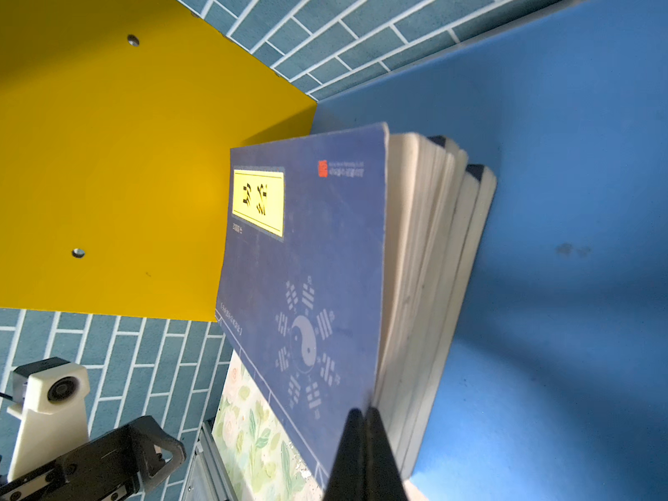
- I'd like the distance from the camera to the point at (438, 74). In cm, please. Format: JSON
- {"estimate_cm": 15.9}
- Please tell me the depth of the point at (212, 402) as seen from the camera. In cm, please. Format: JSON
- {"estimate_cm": 70.9}
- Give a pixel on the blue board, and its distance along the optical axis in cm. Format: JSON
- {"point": [603, 217], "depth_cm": 8.7}
